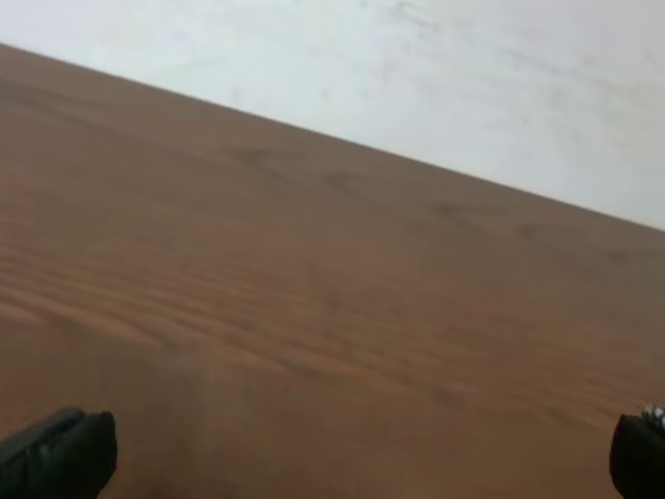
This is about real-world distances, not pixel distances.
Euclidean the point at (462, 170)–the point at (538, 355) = 28.1cm
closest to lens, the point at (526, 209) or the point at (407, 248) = the point at (407, 248)
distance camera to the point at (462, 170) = 62.1cm
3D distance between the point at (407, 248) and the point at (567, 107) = 26.9cm
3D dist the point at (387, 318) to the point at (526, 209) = 29.1cm
